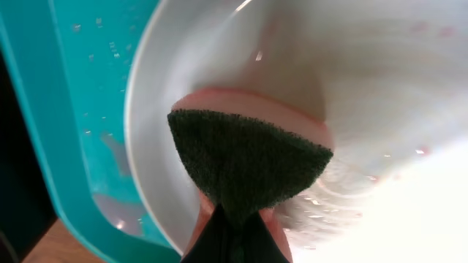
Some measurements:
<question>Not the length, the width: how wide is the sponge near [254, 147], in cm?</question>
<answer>Around 5 centimeters across.</answer>
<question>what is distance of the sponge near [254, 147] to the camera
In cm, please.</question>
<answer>Somewhere near 8 centimeters.</answer>
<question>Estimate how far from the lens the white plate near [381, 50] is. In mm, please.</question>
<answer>The camera is 82 millimeters from the white plate near [381, 50].</answer>
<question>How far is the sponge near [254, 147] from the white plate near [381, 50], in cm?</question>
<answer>That's roughly 6 centimeters.</answer>
